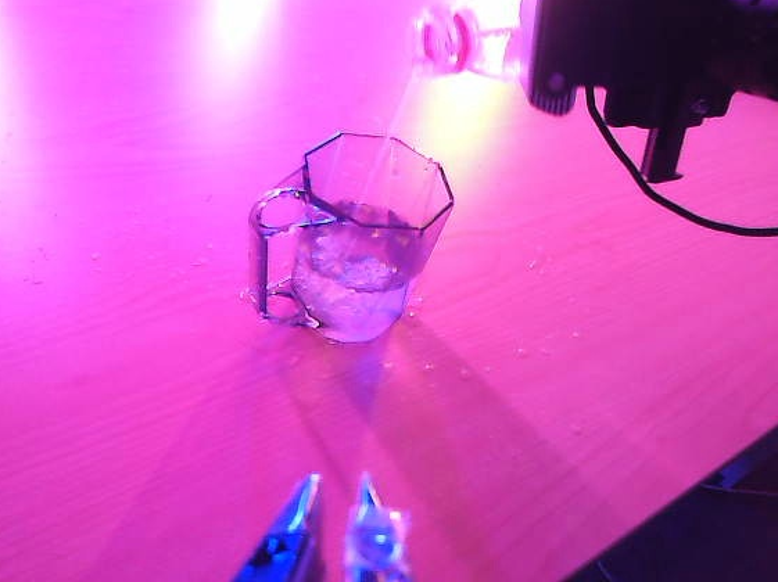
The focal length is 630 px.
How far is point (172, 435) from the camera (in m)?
0.314
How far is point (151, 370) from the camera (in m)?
0.337
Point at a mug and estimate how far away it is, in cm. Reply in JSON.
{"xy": [344, 232], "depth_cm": 31.0}
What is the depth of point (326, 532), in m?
0.298
